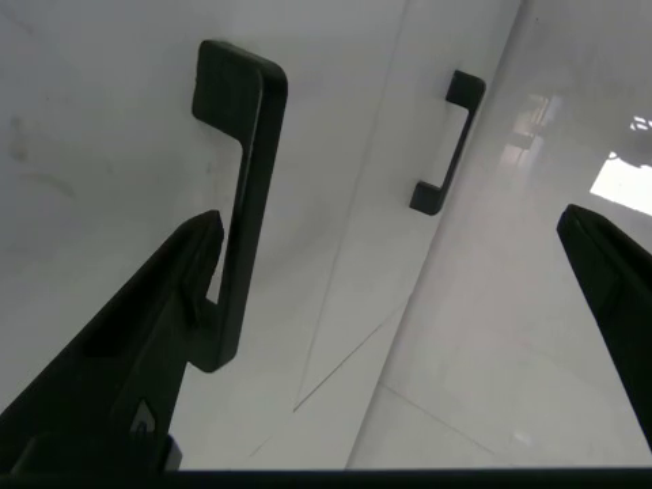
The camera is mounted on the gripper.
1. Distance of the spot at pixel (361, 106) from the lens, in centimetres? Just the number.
23.1
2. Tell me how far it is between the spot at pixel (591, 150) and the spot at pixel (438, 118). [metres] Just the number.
0.211
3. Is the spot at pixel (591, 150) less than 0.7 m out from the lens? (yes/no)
yes
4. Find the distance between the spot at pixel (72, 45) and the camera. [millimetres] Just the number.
100
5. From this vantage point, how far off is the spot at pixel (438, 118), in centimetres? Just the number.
34.0
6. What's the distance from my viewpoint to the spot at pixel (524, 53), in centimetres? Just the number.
44.8
